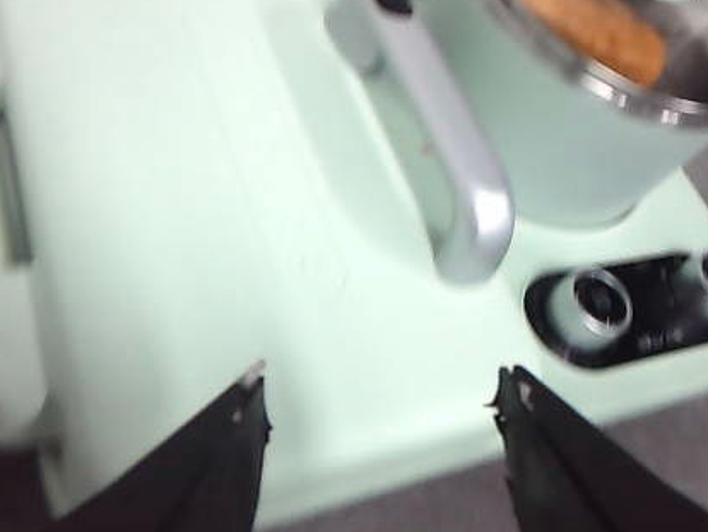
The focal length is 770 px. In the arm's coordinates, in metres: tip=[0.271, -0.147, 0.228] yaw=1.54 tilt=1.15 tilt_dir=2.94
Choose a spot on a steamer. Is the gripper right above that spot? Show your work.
Steamer: at (561, 122)
Spot straight below the gripper: below the picture
Gap right in the picture ≈ 0.105 m
Gap up in the picture ≈ 0.187 m
Picture right, in the arm's axes = (cos(yaw), sin(yaw)) = (cos(1.54), sin(1.54)) = (0.031, 1.000)
Picture up, in the arm's axes = (-sin(yaw), cos(yaw)) = (-1.000, 0.031)
Move = gap right × picture right + gap up × picture up = 0.105 × (0.031, 1.000) + 0.187 × (-1.000, 0.031) = (-0.184, 0.111) m
Goal = tip + move = (0.271, -0.147) + (-0.184, 0.111) = (0.087, -0.036) m
Length of the move = √((-0.184)² + 0.111²) = 0.215 m
Lined up (within 0.02 m)? 0.215 ≥ 0.02, so no
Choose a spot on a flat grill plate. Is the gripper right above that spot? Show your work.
Flat grill plate: at (151, 158)
Spot straight below the gripper: below the picture
Gap right in the picture ≈ -0.051 m
Gap up in the picture ≈ 0.137 m
Picture right, in the arm's axes = (cos(yaw), sin(yaw)) = (cos(1.54), sin(1.54)) = (0.031, 1.000)
Picture up, in the arm's axes = (-sin(yaw), cos(yaw)) = (-1.000, 0.031)
Move = gap right × picture right + gap up × picture up = -0.051 × (0.031, 1.000) + 0.137 × (-1.000, 0.031) = (-0.139, -0.047) m
Goal = tip + move = (0.271, -0.147) + (-0.139, -0.047) = (0.132, -0.194) m
Length of the move = √((-0.139)² + (-0.047)²) = 0.147 m
Lined up (within 0.02 m)? 0.147 ≥ 0.02, so no
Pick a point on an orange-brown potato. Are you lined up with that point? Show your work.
Orange-brown potato: at (587, 23)
Spot straight below the gripper: below the picture
Gap right in the picture ≈ 0.116 m
Gap up in the picture ≈ 0.238 m
Picture right, in the arm's axes = (cos(yaw), sin(yaw)) = (cos(1.54), sin(1.54)) = (0.031, 1.000)
Picture up, in the arm's axes = (-sin(yaw), cos(yaw)) = (-1.000, 0.031)
Move = gap right × picture right + gap up × picture up = 0.116 × (0.031, 1.000) + 0.238 × (-1.000, 0.031) = (-0.234, 0.123) m
Goal = tip + move = (0.271, -0.147) + (-0.234, 0.123) = (0.037, -0.024) m
Length of the move = √((-0.234)² + 0.123²) = 0.264 m
Lined up (within 0.02 m)? 0.264 ≥ 0.02, so no
